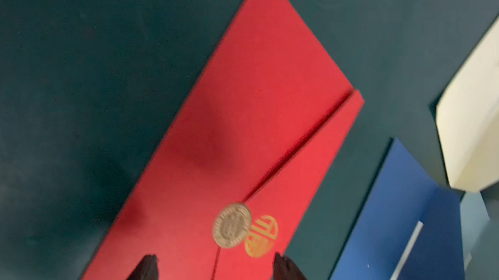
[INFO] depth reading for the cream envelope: 28.1 centimetres
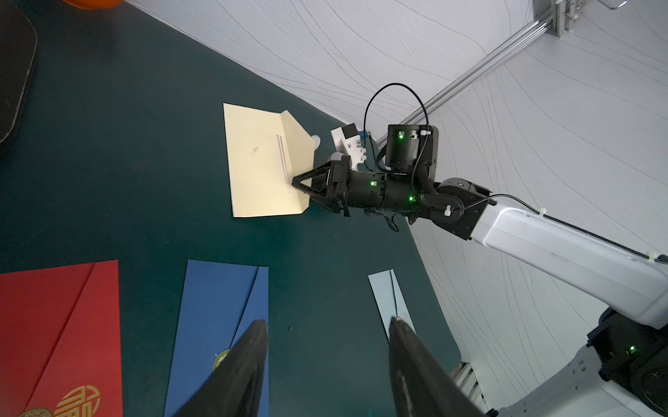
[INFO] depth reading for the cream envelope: 46.9 centimetres
